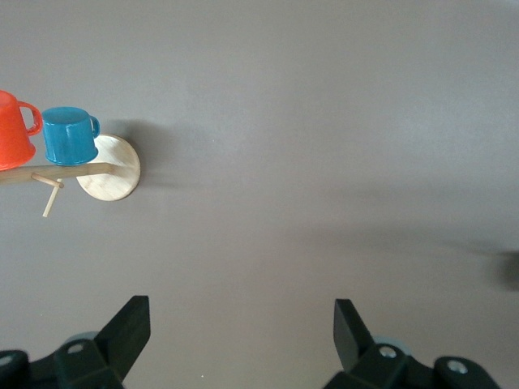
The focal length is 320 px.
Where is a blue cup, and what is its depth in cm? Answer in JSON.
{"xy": [70, 130], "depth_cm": 46.3}
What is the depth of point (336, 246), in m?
0.62
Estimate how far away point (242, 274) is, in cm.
64.0
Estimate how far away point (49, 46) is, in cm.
59.7
